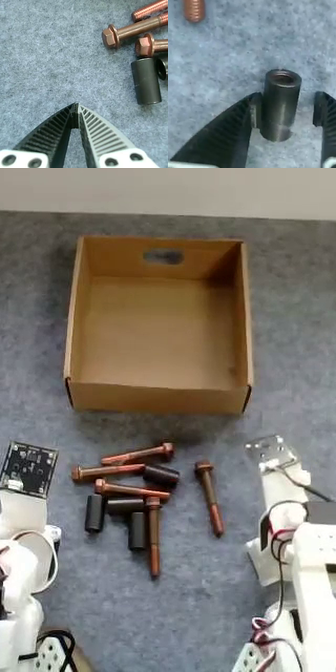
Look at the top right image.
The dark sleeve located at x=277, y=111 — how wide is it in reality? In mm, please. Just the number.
17
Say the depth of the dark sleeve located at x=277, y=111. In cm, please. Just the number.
10.3
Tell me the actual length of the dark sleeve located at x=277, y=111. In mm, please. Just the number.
36
